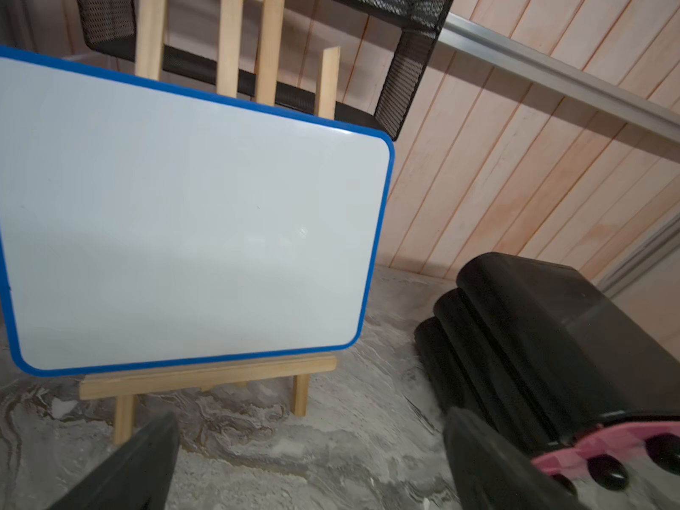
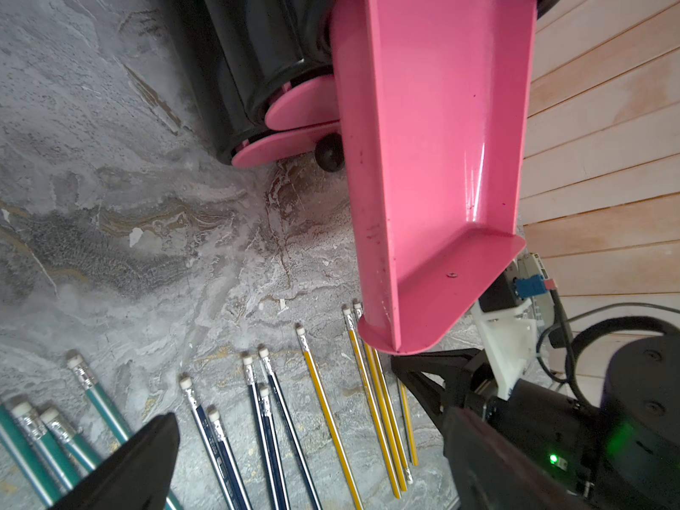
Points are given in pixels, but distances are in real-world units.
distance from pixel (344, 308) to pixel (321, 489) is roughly 146 millimeters
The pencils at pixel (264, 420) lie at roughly 212 millimeters from the camera.
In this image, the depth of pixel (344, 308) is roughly 278 millimeters.
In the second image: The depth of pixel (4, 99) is 144 millimeters.
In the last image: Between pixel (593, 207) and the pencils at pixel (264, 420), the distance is 621 millimeters.
